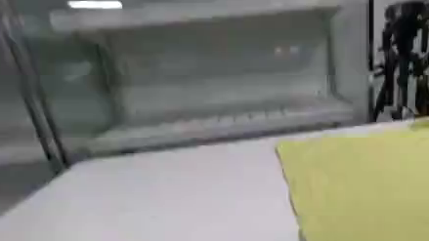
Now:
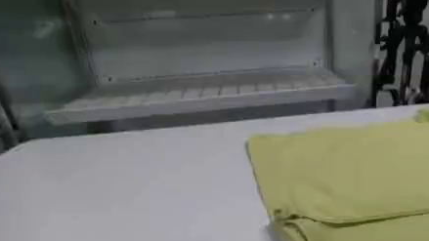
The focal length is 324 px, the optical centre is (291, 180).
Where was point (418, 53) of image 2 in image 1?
[411, 77]
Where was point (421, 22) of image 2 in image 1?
[413, 50]
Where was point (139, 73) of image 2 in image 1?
[163, 106]
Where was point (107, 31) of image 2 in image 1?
[136, 71]
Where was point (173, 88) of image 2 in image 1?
[193, 117]
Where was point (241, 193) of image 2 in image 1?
[256, 190]
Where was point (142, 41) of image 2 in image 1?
[165, 78]
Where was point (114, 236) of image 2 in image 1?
[164, 220]
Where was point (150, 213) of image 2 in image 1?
[188, 205]
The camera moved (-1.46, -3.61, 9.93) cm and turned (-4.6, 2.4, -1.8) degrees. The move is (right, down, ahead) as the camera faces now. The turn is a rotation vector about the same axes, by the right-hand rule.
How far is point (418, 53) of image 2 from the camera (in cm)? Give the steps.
Same point in image 1: (411, 77)
Lens distortion: small
With the camera's turn undone = (411, 77) rotated by (4.6, -2.4, 1.8) degrees = (403, 53)
Shift in x = 403 − 418 = -15 px
Pixels from centre = 403 − 291 = 112 px
Depth = (focal length × move right − pixels from centre × move ahead) ÷ shift = (324 × (-1.46) − 112 × 9.93) ÷ (-15) = (-473.04 − 1112.16) ÷ (-15) = -1585.2 ÷ (-15) = 105.7 cm
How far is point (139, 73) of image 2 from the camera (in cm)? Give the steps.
Same point in image 1: (163, 106)
Lens distortion: small
With the camera's turn undone = (163, 106) rotated by (4.6, -2.4, 1.8) degrees = (147, 72)
Shift in x = 147 − 139 = 8 px, too small to triangulate
Depth by eye ≈ 120.7 cm
